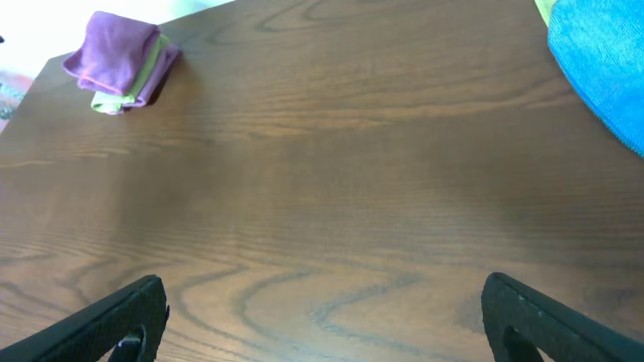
From where this photo was taken, how far away is the yellow-green cloth seen at (x=108, y=104)?
(a) 59 cm
(b) 31 cm
Answer: a
Tell me if the purple terry cloth seen at (x=106, y=63) would slide into a 19 cm opening without touching the sides.
(a) No
(b) Yes
Answer: b
How far is the purple terry cloth seen at (x=106, y=63) from where the picture was taken?
(a) 242 cm
(b) 56 cm
(c) 117 cm
(d) 502 cm
Answer: b
the depth at the blue cloth seen at (x=596, y=31)?
(a) 84 cm
(b) 33 cm
(c) 53 cm
(d) 135 cm
Answer: b
